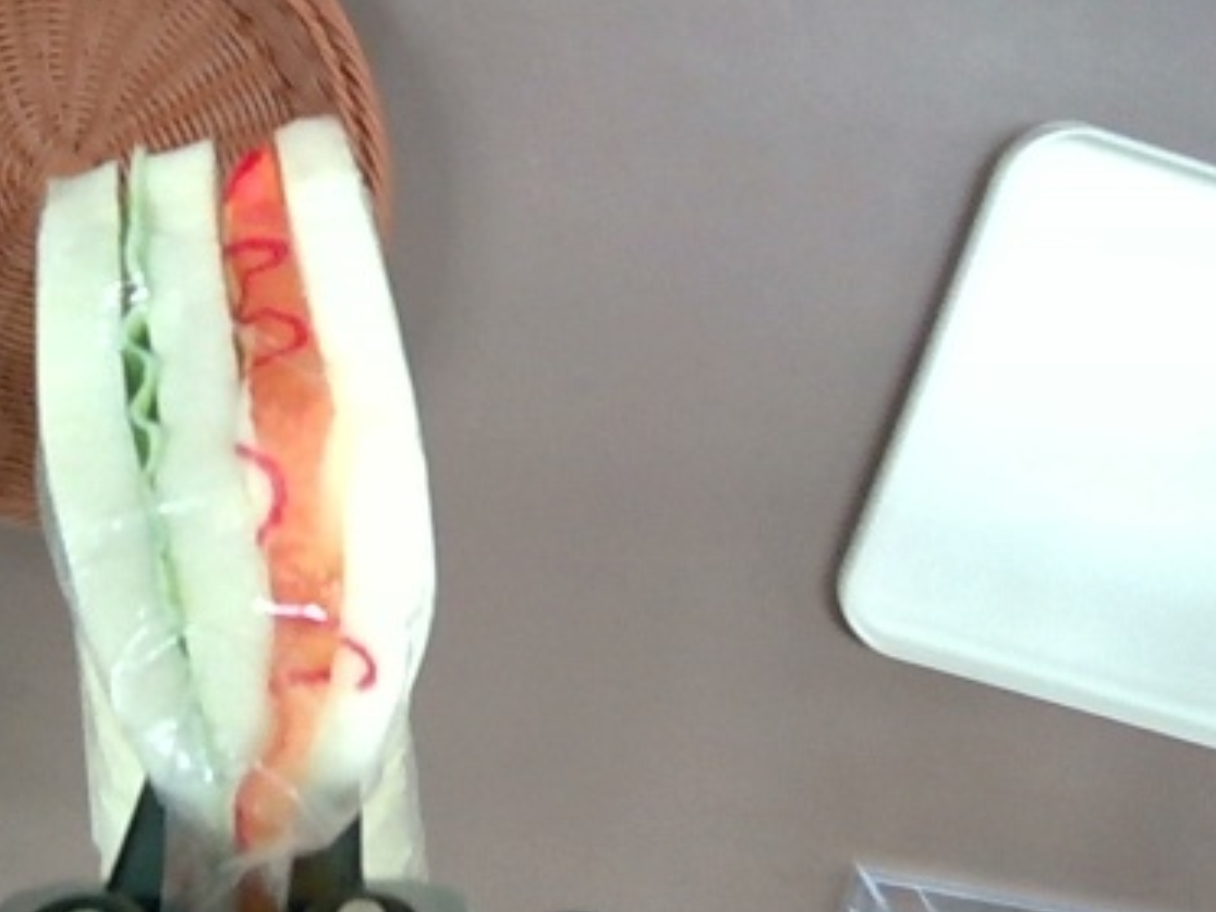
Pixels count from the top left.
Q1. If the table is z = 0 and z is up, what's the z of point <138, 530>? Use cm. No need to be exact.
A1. Its height is 44 cm.

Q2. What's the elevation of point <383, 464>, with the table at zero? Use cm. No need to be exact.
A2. Its height is 44 cm.

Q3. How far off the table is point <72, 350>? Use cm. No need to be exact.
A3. It's 42 cm up.

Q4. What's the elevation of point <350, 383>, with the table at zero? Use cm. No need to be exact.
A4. It's 43 cm up.

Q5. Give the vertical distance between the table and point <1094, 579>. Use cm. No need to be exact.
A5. It's 0 cm up.

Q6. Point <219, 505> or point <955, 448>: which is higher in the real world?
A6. Point <219, 505> is higher.

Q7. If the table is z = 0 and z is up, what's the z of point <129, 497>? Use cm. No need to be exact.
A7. Its height is 44 cm.

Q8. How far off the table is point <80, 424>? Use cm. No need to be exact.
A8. Its height is 43 cm.

